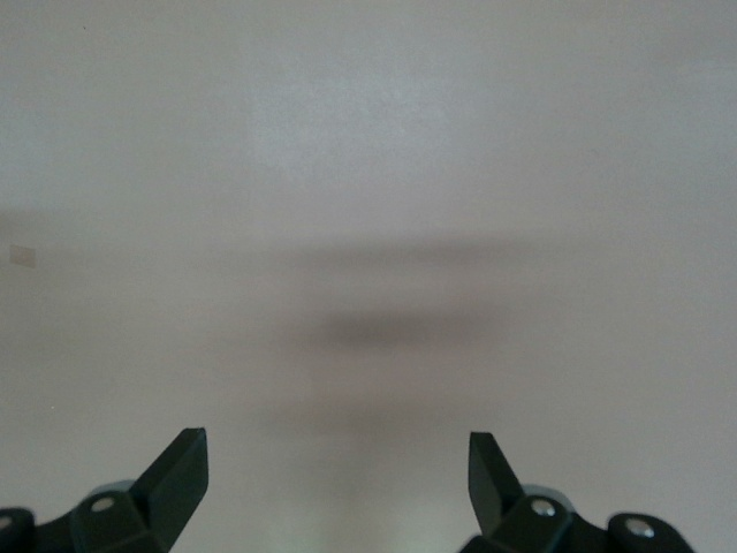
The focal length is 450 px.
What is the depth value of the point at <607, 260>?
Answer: It's 50.7 cm away.
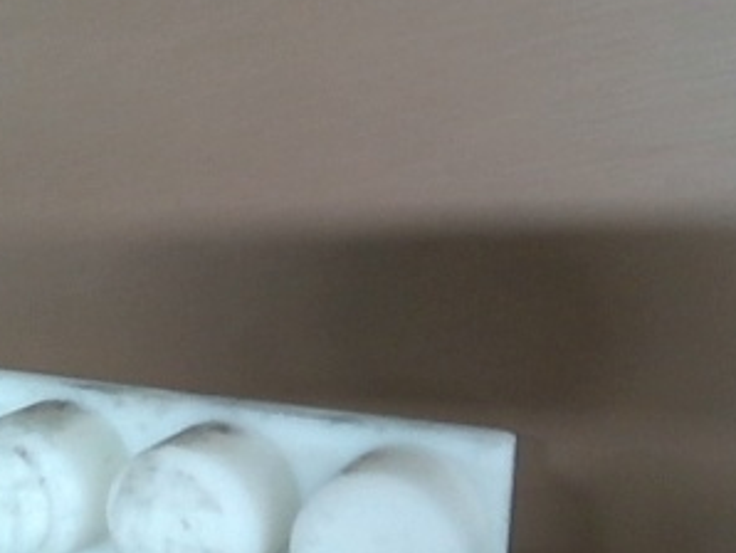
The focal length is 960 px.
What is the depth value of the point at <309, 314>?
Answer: It's 16.8 cm away.
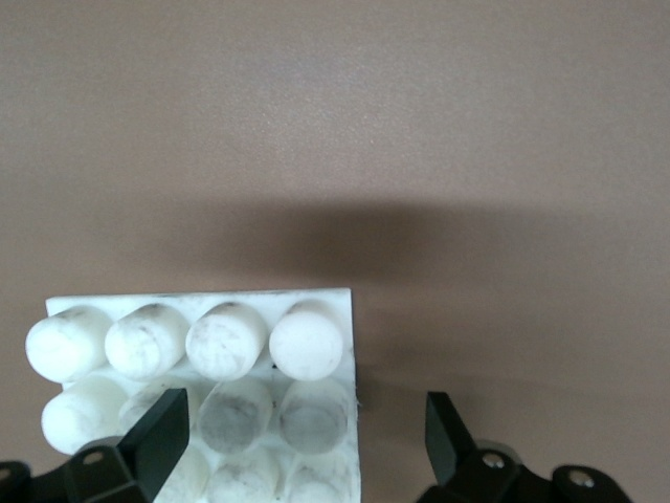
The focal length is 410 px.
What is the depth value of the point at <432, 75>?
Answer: It's 14.6 cm away.
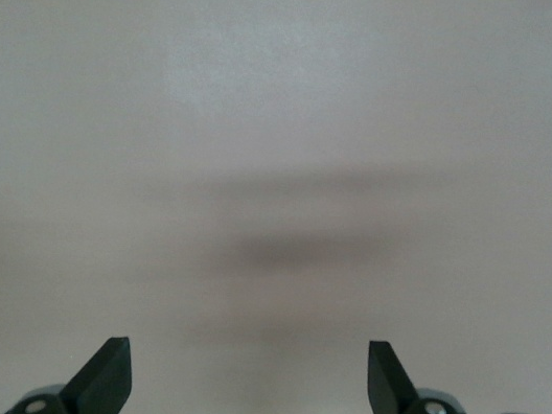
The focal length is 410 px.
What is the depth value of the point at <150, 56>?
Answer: It's 48.4 cm away.
